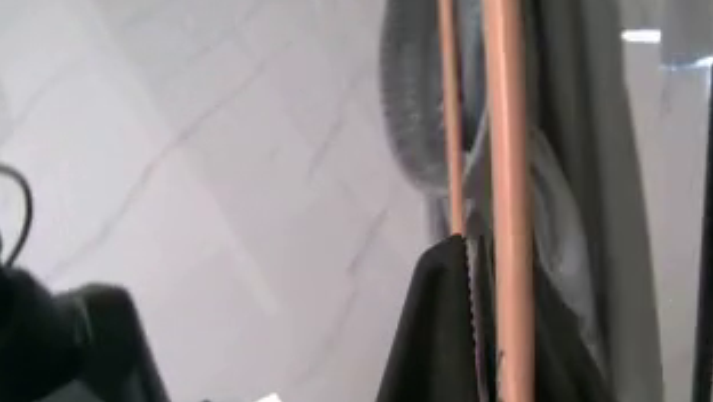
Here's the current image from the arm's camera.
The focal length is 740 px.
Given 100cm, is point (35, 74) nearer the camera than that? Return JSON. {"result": false}
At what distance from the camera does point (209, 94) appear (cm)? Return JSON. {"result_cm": 232.0}
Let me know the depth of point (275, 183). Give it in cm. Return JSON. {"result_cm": 190.6}
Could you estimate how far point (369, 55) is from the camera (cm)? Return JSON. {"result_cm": 218.5}
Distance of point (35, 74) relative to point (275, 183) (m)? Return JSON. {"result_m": 1.362}
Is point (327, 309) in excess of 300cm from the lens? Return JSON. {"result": false}
